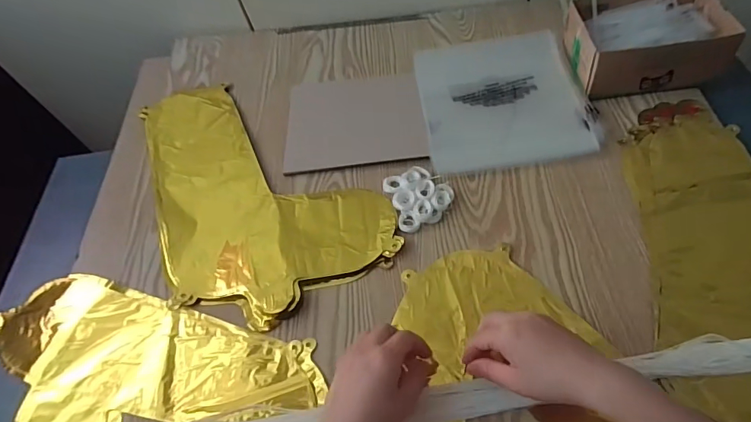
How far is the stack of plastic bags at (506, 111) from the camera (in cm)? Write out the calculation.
Edges: (428, 151), (598, 123)
Real size ≈ 23.2 cm
Apparent size = √((598 − 428)² + (151 − 123)²) = 172 px
Focal length ≈ 430 px
Distance from the camera = focal length × real size ÷ apparent size = 430 × 23.2 ÷ 172 = 58.0 cm
